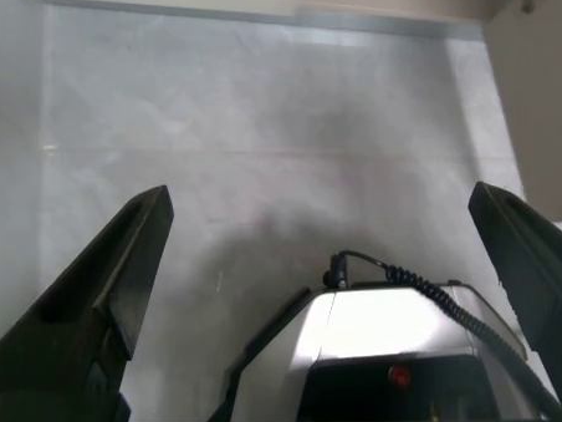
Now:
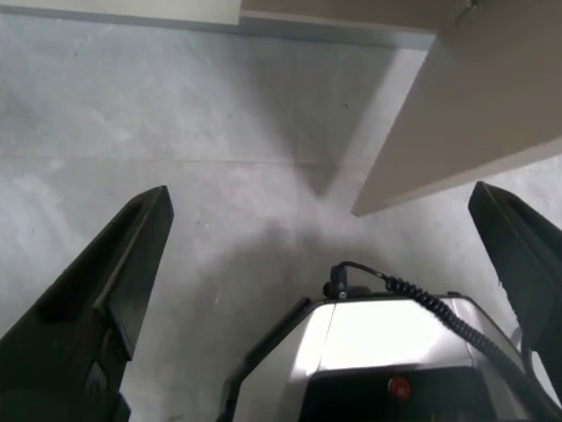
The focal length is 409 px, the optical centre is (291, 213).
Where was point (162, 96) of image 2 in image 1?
[213, 88]
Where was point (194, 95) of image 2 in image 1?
[244, 86]
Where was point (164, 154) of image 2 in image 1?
[217, 146]
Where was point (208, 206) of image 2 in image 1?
[260, 197]
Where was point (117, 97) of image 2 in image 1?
[169, 89]
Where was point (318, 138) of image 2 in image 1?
[366, 129]
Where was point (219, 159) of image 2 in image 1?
[270, 151]
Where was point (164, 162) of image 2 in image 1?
[217, 154]
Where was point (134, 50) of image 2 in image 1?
[185, 42]
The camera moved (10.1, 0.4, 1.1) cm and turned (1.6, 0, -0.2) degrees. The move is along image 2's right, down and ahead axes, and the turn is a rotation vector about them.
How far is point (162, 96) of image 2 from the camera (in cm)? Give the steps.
In image 1: (213, 88)
Lens distortion: small
Corrected for the turn = (213, 88) rotated by (-1.6, 0, 0.2) degrees = (214, 100)
Shift in x = 214 - 162 = 52 px
Pixels from centre = 214 - 291 = -77 px
Depth = (focal length · move right - pixels from centre · move ahead) / shift = (409 · 10.1 - (-77) · 1.1) / 52 = (4130.9 - (-84.7)) / 52 = 4215.6 / 52 = 81.1 cm
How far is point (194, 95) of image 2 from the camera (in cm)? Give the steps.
In image 1: (244, 86)
Lens distortion: small
Corrected for the turn = (244, 86) rotated by (-1.6, 0, 0.2) degrees = (245, 98)
Shift in x = 245 - 194 = 51 px
Pixels from centre = 245 - 291 = -46 px
Depth = (focal length · move right - pixels from centre · move ahead) / shift = (409 · 10.1 - (-46) · 1.1) / 51 = (4130.9 - (-50.6)) / 51 = 4181.5 / 51 = 82.0 cm
